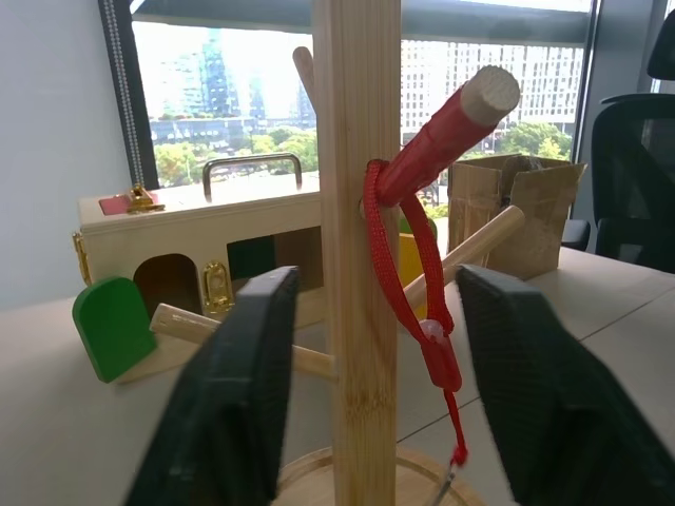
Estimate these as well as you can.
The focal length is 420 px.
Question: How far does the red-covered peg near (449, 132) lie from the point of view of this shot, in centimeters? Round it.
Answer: 8 cm

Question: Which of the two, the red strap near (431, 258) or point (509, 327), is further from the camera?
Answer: the red strap near (431, 258)

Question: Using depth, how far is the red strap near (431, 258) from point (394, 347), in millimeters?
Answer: 40 mm

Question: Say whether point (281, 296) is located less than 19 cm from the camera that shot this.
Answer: yes

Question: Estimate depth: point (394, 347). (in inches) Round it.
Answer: 6 in

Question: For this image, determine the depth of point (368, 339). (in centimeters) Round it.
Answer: 14 cm

